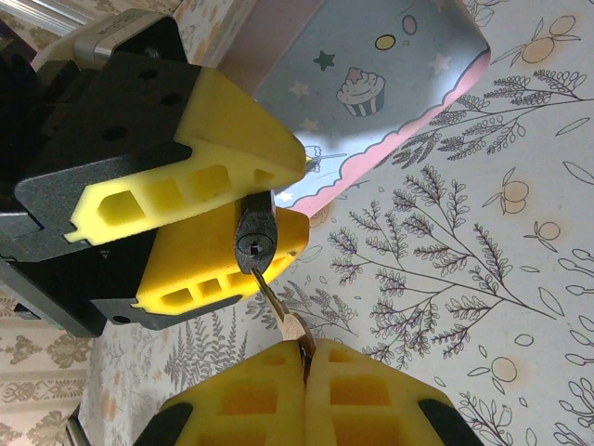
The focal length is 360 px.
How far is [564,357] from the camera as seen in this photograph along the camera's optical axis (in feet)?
0.40

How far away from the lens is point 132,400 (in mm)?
427

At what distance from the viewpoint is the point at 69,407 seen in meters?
0.66

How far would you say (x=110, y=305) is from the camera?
122 millimetres

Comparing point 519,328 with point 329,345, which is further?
point 519,328

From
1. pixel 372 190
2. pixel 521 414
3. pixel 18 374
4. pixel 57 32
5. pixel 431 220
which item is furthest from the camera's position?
pixel 57 32

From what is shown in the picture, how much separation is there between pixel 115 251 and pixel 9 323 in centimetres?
67.0

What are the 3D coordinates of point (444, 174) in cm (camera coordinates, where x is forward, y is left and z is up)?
(17.2, -6.9, 2.3)

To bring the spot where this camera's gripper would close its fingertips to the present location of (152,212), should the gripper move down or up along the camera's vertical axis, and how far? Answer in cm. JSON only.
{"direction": "up", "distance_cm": 3.8}

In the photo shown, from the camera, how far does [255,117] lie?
10.2 centimetres

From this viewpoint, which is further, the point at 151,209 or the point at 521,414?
the point at 521,414

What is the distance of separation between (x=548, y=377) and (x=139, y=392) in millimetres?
421

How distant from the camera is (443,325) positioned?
6.22 inches

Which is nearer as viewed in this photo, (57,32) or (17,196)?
(17,196)

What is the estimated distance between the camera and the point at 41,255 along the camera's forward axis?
0.09 metres

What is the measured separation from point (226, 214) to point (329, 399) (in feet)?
0.26

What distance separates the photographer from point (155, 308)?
0.12 meters

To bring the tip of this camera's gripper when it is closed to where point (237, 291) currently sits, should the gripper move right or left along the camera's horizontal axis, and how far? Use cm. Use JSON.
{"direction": "left", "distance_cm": 2.4}

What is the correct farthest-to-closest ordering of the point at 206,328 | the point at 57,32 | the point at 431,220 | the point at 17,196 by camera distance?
1. the point at 57,32
2. the point at 206,328
3. the point at 431,220
4. the point at 17,196

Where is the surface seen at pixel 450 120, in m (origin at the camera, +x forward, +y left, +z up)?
(0.174, -0.073, 0.050)

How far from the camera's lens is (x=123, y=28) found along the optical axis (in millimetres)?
125

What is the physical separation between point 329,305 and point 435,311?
0.07 metres

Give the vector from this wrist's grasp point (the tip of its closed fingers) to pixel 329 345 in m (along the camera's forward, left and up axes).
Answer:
(-0.007, -0.006, 0.006)

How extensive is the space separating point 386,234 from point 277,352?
4.78 inches

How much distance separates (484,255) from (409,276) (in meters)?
0.04

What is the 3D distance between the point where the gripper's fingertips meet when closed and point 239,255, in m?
0.04

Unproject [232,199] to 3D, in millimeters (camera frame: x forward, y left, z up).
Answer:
(101, 19, 7)
